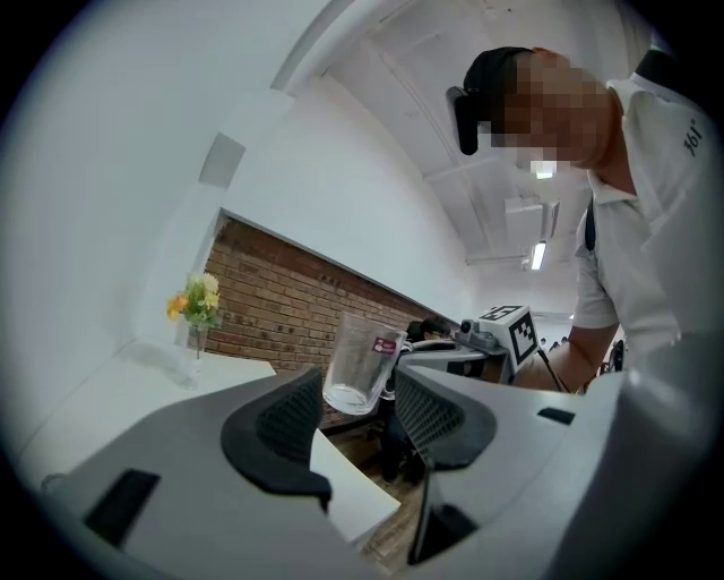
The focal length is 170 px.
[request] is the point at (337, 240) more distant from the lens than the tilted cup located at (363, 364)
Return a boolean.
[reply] true
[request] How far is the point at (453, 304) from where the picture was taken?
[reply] 2.66m
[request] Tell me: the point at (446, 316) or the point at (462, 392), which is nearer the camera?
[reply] the point at (462, 392)
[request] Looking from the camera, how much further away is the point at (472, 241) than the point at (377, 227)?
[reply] 1.67m
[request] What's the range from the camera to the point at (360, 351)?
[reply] 0.17m
